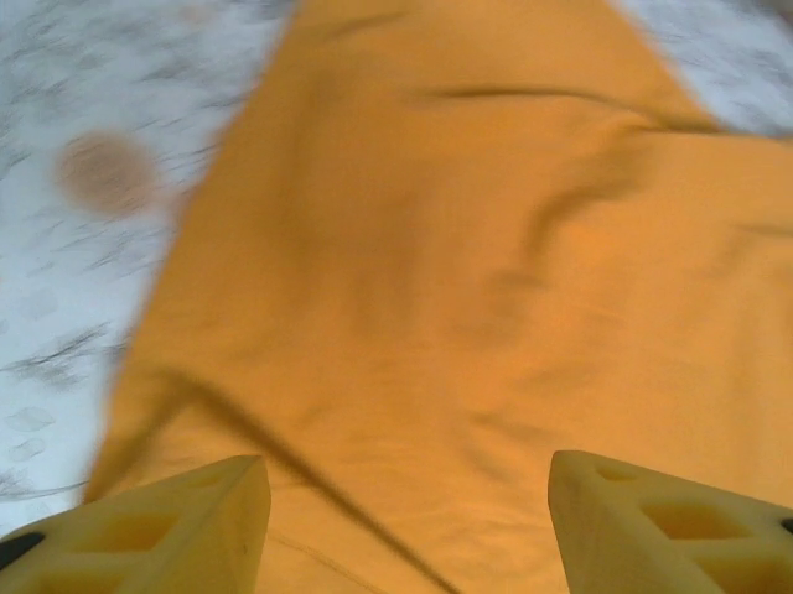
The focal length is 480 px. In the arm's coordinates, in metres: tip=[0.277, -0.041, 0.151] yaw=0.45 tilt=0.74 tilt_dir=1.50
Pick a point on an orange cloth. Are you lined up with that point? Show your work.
Orange cloth: pixel (475, 250)
Where the gripper would land if lowered straight down: (281, 422)
Error right in the picture: about 0.106 m
Error up in the picture: about 0.091 m
Picture right, in the arm's axes = (cos(yaw), sin(yaw)) = (cos(0.45), sin(0.45)) = (0.900, 0.435)
Picture up, in the arm's axes = (-sin(yaw), cos(yaw)) = (-0.435, 0.900)
Move = error right * picture right + error up * picture up = 0.106 * (0.900, 0.435) + 0.091 * (-0.435, 0.900) = (0.056, 0.128) m
New position = tip + move = (0.277, -0.041) + (0.056, 0.128) = (0.333, 0.087) m
Length of the move = sqrt(0.056^2 + 0.128^2) = 0.140 m
Lined up (within 0.02 m)? 0.140 >= 0.02, so no
